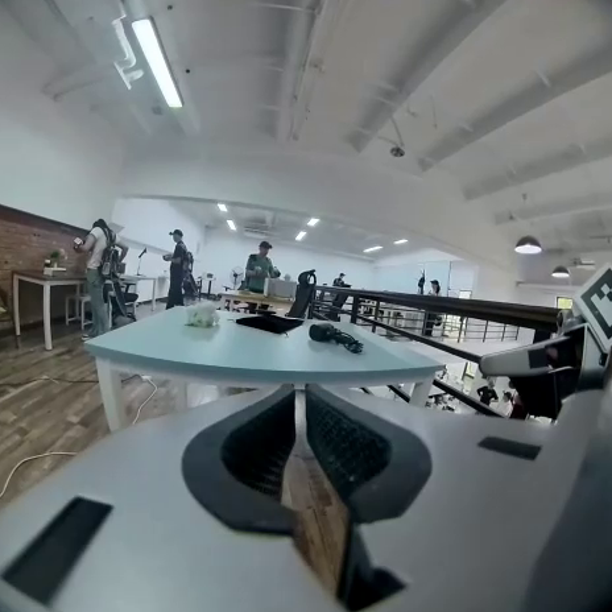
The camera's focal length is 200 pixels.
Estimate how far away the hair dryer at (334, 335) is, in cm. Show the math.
Physical size ≈ 21.9 cm
Edges: (310, 328), (362, 344)
Apparent size = √((362 - 310)² + (344 - 328)²) = 54 px
Depth = focal length × physical size / apparent size = 200 × 21.9 / 54 = 81.1 cm
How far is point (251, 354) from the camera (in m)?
0.580
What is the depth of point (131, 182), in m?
2.493
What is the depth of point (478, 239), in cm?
374.7
